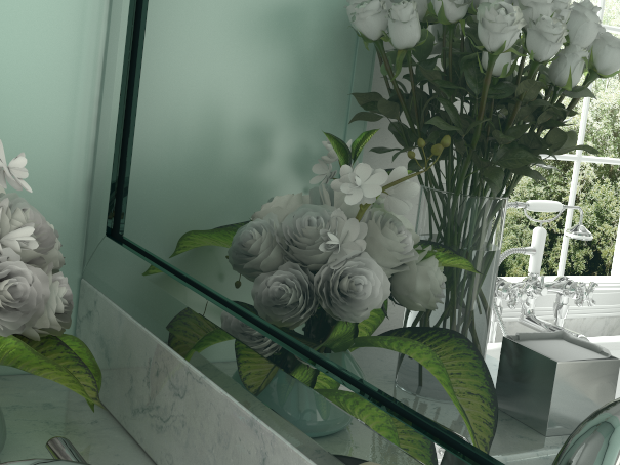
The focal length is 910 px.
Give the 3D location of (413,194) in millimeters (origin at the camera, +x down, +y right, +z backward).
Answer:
(-28, 76, -667)

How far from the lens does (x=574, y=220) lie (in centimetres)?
54

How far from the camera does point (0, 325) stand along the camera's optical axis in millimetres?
858

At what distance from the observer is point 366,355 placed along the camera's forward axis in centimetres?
71

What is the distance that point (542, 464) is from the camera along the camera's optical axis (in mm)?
564

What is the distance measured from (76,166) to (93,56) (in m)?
0.15

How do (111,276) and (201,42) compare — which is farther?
(111,276)

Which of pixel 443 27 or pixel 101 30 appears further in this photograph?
pixel 101 30

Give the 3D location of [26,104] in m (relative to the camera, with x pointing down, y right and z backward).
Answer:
(-0.17, -0.37, -1.16)

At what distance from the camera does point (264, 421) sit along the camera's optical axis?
82cm

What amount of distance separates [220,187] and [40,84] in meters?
0.38

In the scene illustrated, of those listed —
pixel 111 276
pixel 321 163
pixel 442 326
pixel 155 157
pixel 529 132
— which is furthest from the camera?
pixel 111 276

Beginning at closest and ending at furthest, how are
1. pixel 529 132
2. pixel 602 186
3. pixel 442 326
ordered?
1. pixel 602 186
2. pixel 529 132
3. pixel 442 326

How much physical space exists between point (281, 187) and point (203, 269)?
0.18 metres

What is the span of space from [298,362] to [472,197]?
238 mm

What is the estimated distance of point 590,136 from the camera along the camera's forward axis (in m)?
0.53

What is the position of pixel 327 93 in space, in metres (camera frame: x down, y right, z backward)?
(-0.12, 0.01, -0.76)

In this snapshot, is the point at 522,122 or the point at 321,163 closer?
the point at 522,122

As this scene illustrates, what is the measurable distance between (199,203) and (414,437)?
42 cm

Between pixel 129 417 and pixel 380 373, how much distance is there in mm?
480

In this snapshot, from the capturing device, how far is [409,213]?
671 mm

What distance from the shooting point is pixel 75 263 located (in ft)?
4.08

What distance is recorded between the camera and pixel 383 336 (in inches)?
27.4
